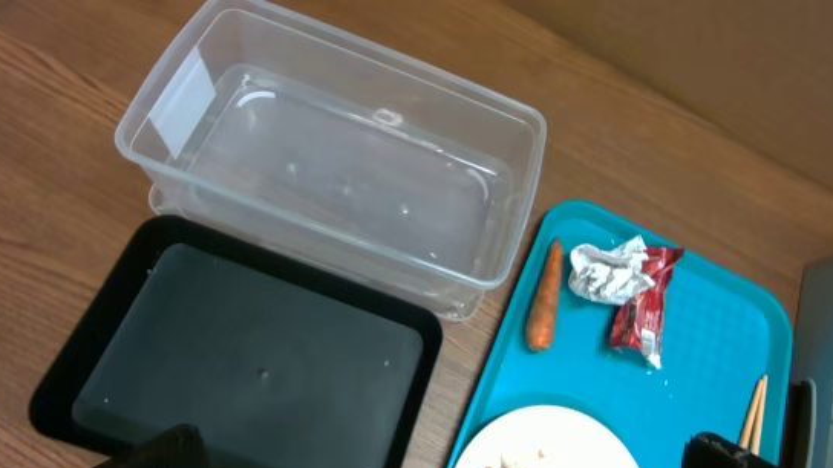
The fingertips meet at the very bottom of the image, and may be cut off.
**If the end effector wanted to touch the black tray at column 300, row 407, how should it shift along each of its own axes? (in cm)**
12.4 cm left, 21.1 cm down, 25.7 cm forward

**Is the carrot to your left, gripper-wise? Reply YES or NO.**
NO

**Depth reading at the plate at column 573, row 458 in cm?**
45.3 cm

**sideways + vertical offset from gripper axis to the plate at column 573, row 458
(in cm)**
11.5 cm right, 27.5 cm down

